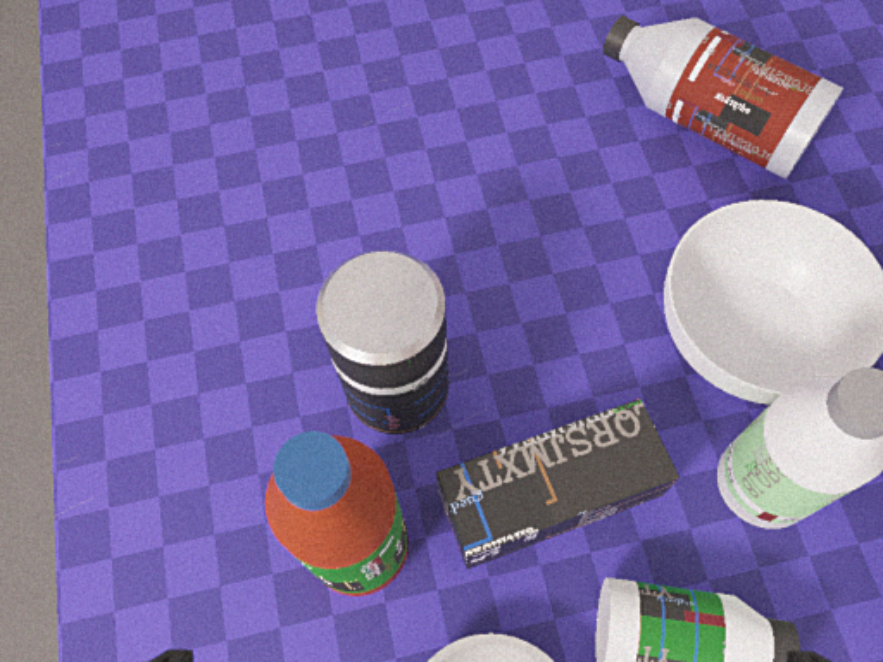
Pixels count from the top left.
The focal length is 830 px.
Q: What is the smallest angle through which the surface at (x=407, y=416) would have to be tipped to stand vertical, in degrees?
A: 0
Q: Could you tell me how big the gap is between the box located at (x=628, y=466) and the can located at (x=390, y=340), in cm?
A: 3.9
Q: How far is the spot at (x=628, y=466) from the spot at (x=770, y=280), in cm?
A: 18.0
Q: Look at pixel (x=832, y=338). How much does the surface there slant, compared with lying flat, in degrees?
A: 43
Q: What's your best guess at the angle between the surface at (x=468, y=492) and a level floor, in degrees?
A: 0
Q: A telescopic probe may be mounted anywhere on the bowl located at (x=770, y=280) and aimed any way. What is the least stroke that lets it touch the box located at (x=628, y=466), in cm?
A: 4.0
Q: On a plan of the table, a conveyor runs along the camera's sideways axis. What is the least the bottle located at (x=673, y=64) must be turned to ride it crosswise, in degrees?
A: 51
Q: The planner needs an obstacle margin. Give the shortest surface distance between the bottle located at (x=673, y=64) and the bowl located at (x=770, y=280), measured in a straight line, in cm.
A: 4.8
